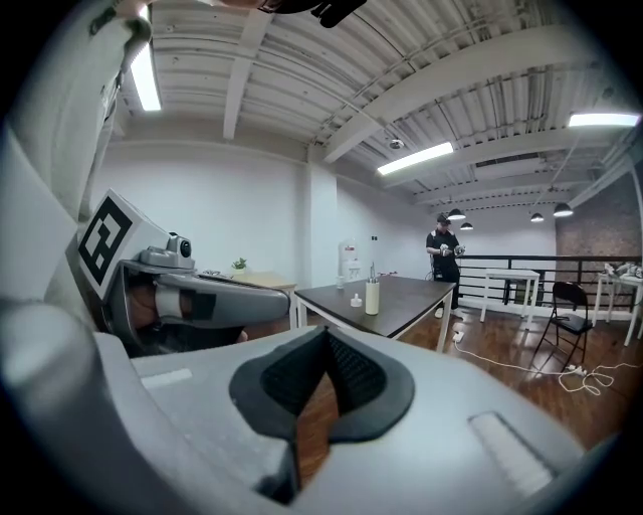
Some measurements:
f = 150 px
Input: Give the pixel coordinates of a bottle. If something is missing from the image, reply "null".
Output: column 373, row 296
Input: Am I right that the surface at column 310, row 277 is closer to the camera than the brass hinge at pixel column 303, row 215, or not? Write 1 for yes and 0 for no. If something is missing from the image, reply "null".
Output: null
